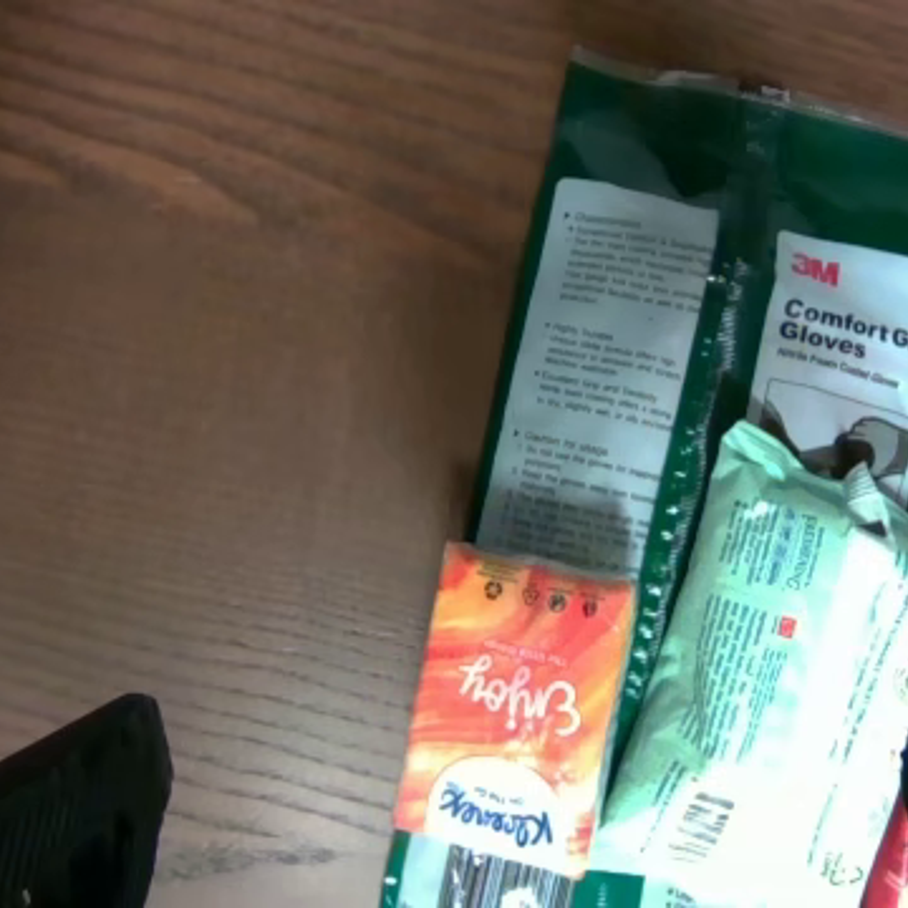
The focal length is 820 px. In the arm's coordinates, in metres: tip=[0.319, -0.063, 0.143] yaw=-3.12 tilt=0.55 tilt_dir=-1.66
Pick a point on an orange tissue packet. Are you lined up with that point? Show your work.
Orange tissue packet: at (515, 702)
Going straight down, the gripper lands at: (495, 630)
Error right in the image ≈ 0.006 m
Error up in the image ≈ -0.018 m
Image right, in the arm's axes = (cos(yaw), sin(yaw)) = (cos(-3.12), sin(-3.12)) = (-1.000, -0.022)
Image up, in the arm's axes = (-sin(yaw), cos(yaw)) = (0.022, -1.000)
Move = error right × image right + error up × image up = 0.006 × (-1.000, -0.022) + (-0.018) × (0.022, -1.000) = (-0.006, 0.018) m
New position = tip + move = (0.319, -0.063) + (-0.006, 0.018) = (0.313, -0.045) m
Distance to move = √((-0.006)² + 0.018²) = 0.019 m
Lined up (within 0.02 m)? 0.019 < 0.02, so yes
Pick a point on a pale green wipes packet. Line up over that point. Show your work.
Pale green wipes packet: at (823, 591)
Going straight down, the gripper lands at: (495, 630)
Error right in the image ≈ 0.086 m
Error up in the image ≈ 0.009 m
Image right, in the arm's axes = (cos(yaw), sin(yaw)) = (cos(-3.12), sin(-3.12)) = (-1.000, -0.022)
Image up, in the arm's axes = (-sin(yaw), cos(yaw)) = (0.022, -1.000)
Move = error right × image right + error up × image up = 0.086 × (-1.000, -0.022) + 0.009 × (0.022, -1.000) = (-0.086, -0.011) m
New position = tip + move = (0.319, -0.063) + (-0.086, -0.011) = (0.233, -0.074) m
Distance to move = √((-0.086)² + (-0.011)²) = 0.087 m
Lined up already (within 0.02 m)? 0.087 ≥ 0.02, so no
